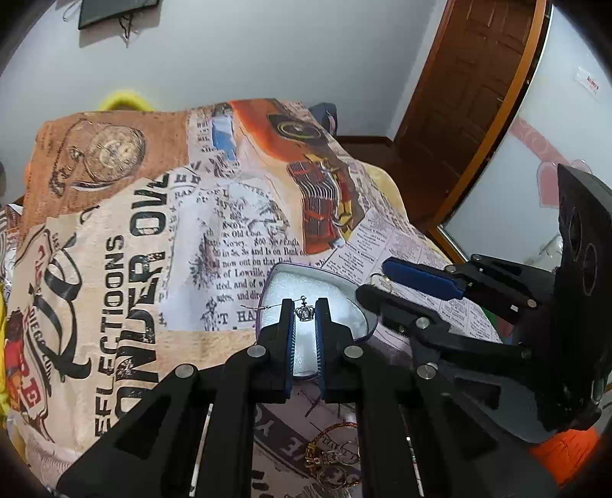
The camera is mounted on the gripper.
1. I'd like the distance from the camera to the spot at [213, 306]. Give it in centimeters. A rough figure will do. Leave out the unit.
19
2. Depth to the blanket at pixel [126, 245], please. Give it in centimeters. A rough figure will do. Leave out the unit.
18
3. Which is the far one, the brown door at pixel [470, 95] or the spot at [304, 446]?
brown door at pixel [470, 95]
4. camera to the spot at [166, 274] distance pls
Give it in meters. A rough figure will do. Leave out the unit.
0.17
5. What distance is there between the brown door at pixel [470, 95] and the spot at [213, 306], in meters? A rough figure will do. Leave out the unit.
1.92
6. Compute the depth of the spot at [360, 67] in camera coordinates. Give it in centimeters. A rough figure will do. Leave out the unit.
122
